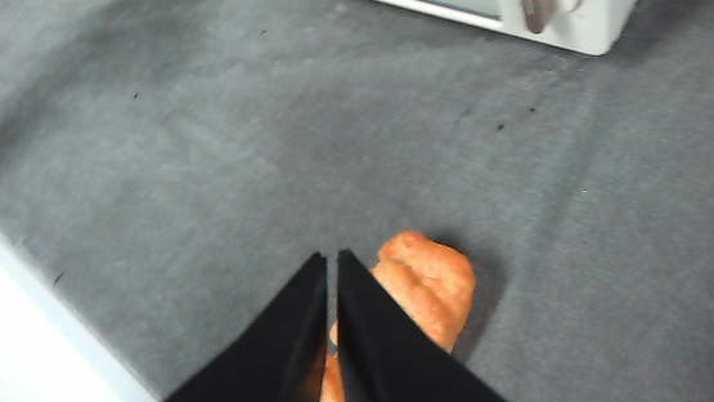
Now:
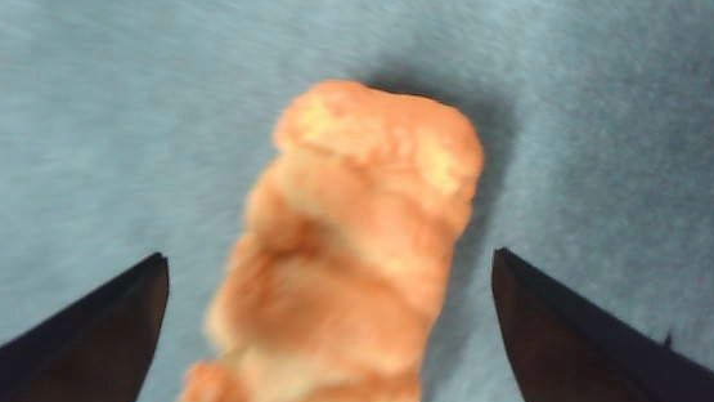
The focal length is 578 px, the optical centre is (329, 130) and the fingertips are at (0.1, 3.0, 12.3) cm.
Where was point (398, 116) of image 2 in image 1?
[435, 252]
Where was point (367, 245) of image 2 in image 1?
[408, 306]
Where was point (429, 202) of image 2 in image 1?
[440, 294]
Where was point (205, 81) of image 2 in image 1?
[350, 223]
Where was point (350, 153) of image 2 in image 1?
[410, 265]
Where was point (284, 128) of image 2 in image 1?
[383, 250]
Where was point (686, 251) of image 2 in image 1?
[589, 366]
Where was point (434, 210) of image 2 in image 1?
[442, 299]
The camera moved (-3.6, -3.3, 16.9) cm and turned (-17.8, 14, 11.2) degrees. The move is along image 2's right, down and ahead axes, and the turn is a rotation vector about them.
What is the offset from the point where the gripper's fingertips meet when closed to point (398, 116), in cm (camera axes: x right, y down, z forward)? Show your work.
In image 1: (435, 252)
Lens distortion: small
Without the rotation = (435, 252) rotated by (17.8, -14, -11.2) degrees = (295, 62)
Shift in x = 295 - 398 = -103 px
Pixels from centre = 295 - 329 = -34 px
Depth = (focal length * move right - pixels from centre * move ahead) / shift = (578 * (-3.6) - (-34) * 16.9) / (-103) = (-2080.8 - (-574.6)) / (-103) = -1506.2 / (-103) = 14.6 cm
Right of the camera = (x - centre x) * depth / focal length = (398 - 329) * 14.6 / 578 = 1.7 cm
Down from the camera = (y - centre y) * depth / focal length = (116 - 130) * 14.6 / 578 = -0.4 cm
From the fingertips = (right, down, depth) - fingertips = (1.7, -0.4, 14.6) - (0.1, 3.0, 12.3) = (1.6, -3.4, 2.3) cm
Is that point where the fingertips would close? no
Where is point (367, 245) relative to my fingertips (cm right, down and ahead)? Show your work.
In image 1: (408, 306)
Lens distortion: small
Without the rotation = (408, 306) rotated by (17.8, -14, -11.2) degrees = (279, 117)
Shift in y = 117 - 245 = -128 px
Pixels from centre = 117 - 130 = -13 px
Depth = (focal length * move down - pixels from centre * move ahead) / shift = (578 * (-3.3) - (-13) * 16.9) / (-128) = (-1907.4 - (-219.7)) / (-128) = -1687.7 / (-128) = 13.2 cm
Right of the camera = (x - centre x) * depth / focal length = (367 - 329) * 13.2 / 578 = 0.9 cm
Down from the camera = (y - centre y) * depth / focal length = (245 - 130) * 13.2 / 578 = 2.6 cm
From the fingertips = (right, down, depth) - fingertips = (0.9, 2.6, 13.2) - (0.1, 3.0, 12.3) = (0.8, -0.4, 0.9) cm
Is that point where the fingertips would close? maybe
